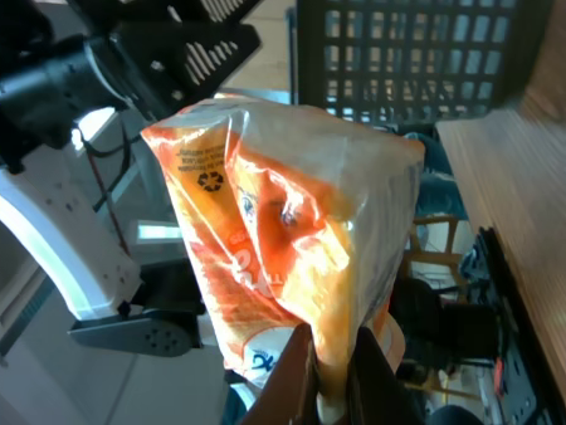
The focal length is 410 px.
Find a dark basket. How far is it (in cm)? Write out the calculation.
Position in the image: (416, 42)
Edges: (296, 48), (537, 48)
Apparent span = 537 − 296 = 241 px
Actual span ≈ 27.1 cm
Distance = focal length × actual span ÷ apparent span = 410 × 27.1 ÷ 241 = 46.1 cm
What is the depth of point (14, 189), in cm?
32.4
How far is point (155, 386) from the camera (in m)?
2.69
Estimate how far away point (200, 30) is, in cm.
24.2
